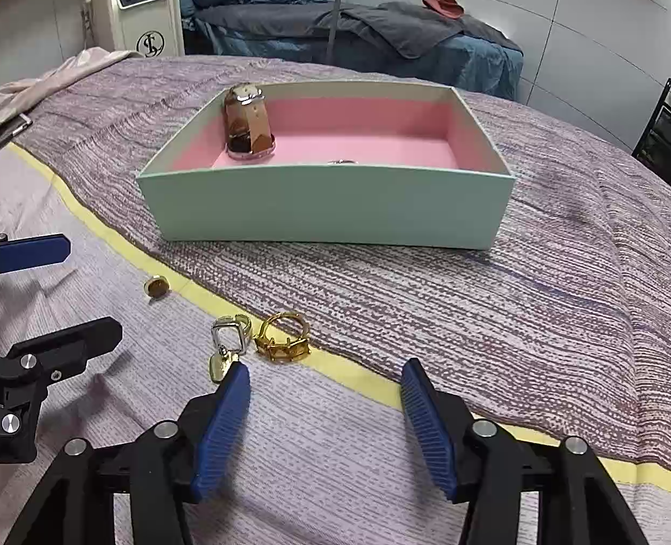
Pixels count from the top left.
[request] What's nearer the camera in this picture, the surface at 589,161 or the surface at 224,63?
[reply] the surface at 589,161
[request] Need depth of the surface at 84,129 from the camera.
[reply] roughly 29.2 cm
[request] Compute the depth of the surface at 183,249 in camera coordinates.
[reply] roughly 18.2 cm
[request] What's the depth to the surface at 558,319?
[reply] roughly 14.3 cm
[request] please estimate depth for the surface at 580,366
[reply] roughly 12.1 cm
